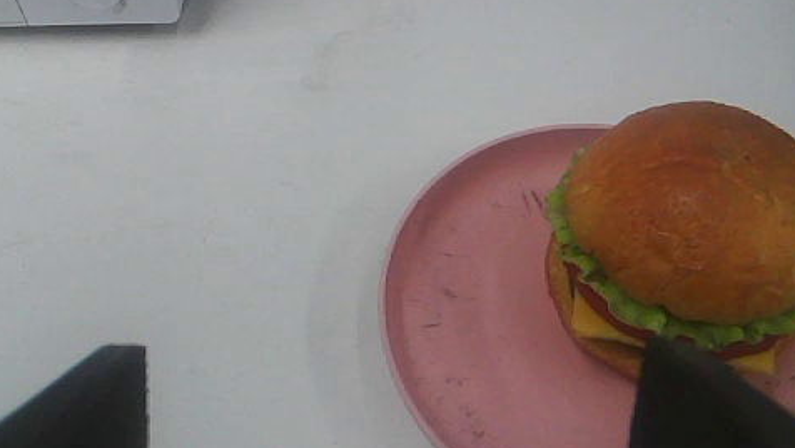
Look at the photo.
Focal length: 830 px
Are my fingertips within 700 mm of the round pink plate at pixel column 465, row 320?
[A] Yes
[B] No
A
